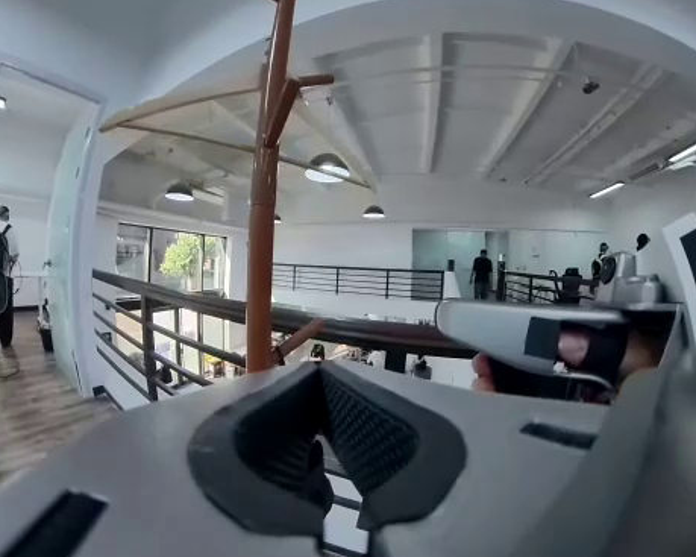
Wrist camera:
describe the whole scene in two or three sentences Wide-angle view from a gripper on the upper level of a bright, white-walled space with dark railings around an opening to the floor below. A brown wooden pole with pegs stands just in front of the jaws, and a hand is visible at the right. Dome-shaped lamps hang from the white beamed ceiling, and someone in dark clothes stands on the far side.
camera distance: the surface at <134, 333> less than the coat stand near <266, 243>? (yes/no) no
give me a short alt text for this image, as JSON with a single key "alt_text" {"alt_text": "Wide-angle gripper view of a brown wooden pole with pegs beside a dark railing on an upper floor"}
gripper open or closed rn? Partly open
